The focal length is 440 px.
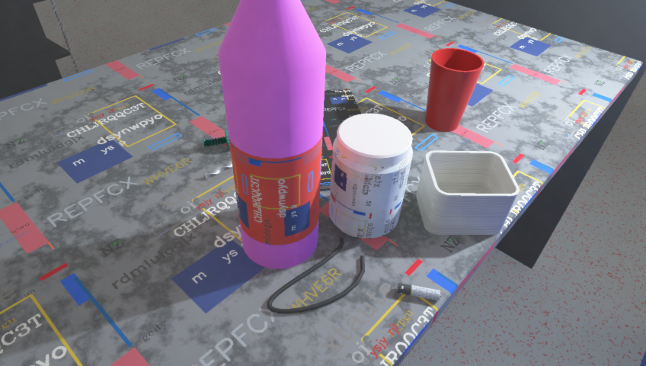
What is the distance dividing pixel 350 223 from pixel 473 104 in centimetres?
38.5

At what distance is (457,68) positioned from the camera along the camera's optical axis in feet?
2.23

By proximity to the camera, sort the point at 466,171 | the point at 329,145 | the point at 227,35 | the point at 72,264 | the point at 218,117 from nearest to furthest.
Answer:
the point at 227,35 < the point at 72,264 < the point at 466,171 < the point at 329,145 < the point at 218,117

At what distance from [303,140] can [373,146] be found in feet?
0.32

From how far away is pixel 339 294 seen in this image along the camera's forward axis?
1.500 feet

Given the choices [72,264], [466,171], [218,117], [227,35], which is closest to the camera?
[227,35]

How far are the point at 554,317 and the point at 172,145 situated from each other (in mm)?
1132

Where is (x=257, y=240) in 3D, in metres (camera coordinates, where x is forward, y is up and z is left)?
(0.460, -0.060, 0.068)

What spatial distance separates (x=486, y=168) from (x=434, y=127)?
150 millimetres

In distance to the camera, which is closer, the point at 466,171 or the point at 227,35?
the point at 227,35

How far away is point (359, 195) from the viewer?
18.59 inches

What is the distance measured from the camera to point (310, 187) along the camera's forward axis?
42.6cm

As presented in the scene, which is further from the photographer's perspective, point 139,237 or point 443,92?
point 443,92

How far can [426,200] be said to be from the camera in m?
0.53

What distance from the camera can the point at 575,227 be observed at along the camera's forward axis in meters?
1.50

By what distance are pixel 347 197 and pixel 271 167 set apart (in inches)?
4.82

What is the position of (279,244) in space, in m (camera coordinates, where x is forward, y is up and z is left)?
(0.458, -0.064, 0.045)

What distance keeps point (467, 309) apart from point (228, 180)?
3.000 ft

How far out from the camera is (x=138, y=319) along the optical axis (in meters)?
0.43

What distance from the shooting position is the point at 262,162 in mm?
386

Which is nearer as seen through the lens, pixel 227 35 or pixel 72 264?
pixel 227 35

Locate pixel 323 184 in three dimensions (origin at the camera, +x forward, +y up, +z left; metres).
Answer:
(0.577, -0.001, -0.001)

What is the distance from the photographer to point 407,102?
75.5cm
